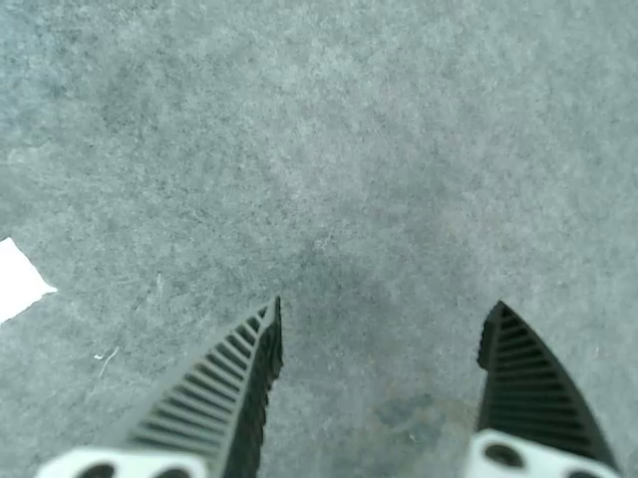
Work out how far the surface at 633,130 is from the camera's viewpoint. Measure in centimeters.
22.7 cm

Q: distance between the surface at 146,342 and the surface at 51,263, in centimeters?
4.2 cm

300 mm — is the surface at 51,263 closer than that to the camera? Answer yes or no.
yes

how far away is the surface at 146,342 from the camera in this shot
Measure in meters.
0.166 m

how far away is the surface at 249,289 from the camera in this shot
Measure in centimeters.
17.6 cm

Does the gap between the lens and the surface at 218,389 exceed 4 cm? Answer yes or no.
yes

